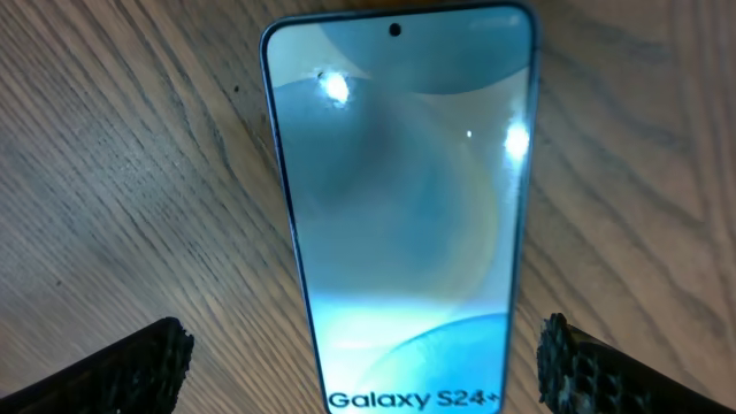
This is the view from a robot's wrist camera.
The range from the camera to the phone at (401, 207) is 118 millimetres.
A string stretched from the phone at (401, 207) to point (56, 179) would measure 120 millimetres.
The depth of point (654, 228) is 129 millimetres.
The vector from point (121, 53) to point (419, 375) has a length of 151 millimetres.
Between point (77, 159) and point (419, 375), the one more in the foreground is point (77, 159).
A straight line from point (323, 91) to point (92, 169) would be 87 millimetres long.
